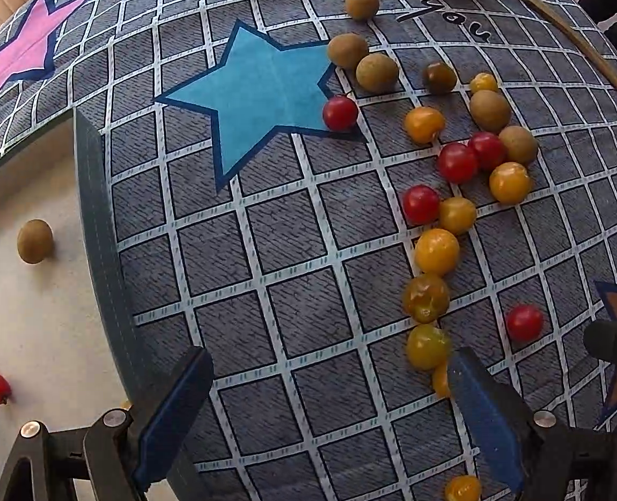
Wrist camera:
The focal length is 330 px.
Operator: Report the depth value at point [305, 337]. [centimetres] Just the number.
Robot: 15.8
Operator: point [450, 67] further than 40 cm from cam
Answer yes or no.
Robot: no
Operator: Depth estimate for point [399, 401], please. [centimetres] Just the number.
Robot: 15.3
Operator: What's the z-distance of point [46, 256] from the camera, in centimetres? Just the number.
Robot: 16.5
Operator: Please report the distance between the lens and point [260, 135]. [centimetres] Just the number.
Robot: 18.2
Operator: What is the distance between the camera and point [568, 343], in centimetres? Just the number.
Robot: 15.5
